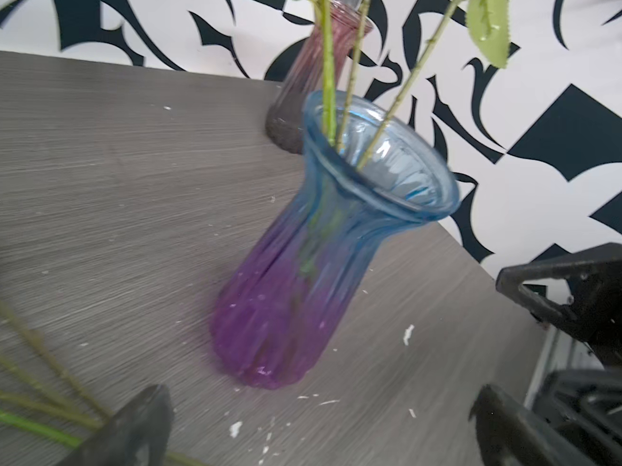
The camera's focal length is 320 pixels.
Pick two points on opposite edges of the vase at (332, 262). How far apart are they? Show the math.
Real size ~ 21.7 cm
Opposite edges: (277, 387), (396, 120)
Size in the image = sqrt((396 - 277)**2 + (387 - 120)**2) = 292 px
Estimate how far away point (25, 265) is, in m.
0.263
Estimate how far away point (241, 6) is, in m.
0.609
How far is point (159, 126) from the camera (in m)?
0.451
